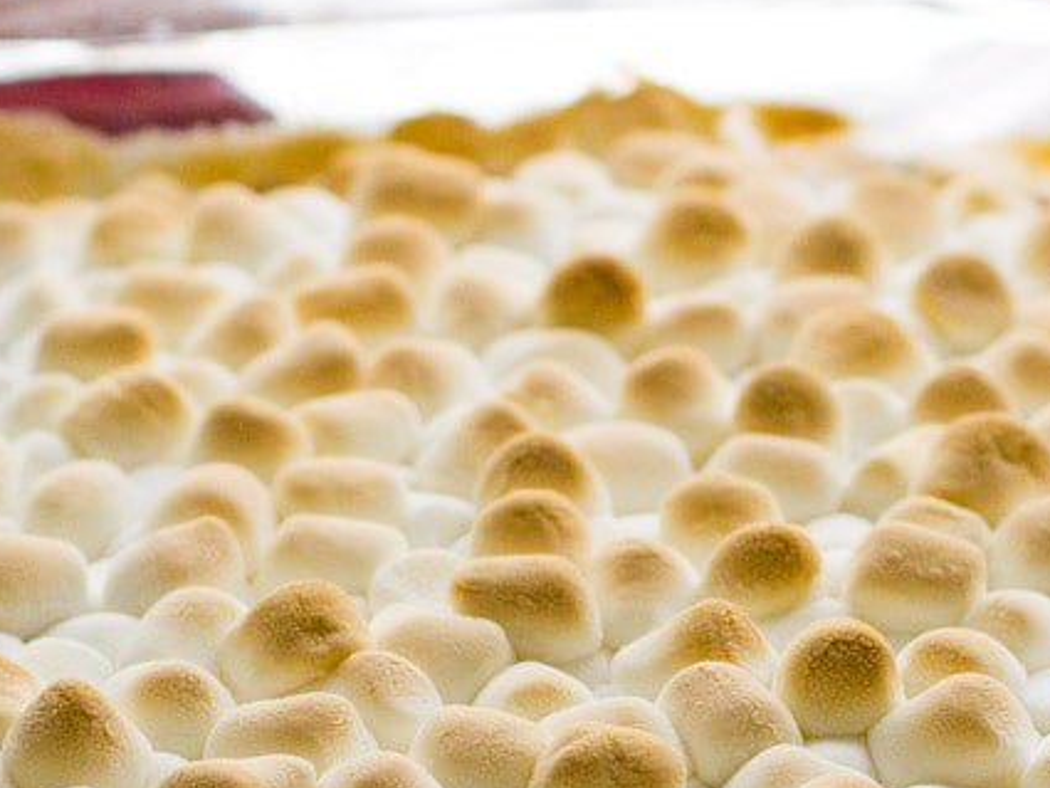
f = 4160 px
Based on the photo, the length of the golden brown marshmallow @ column 957, row 739 is estimated at 2 cm.
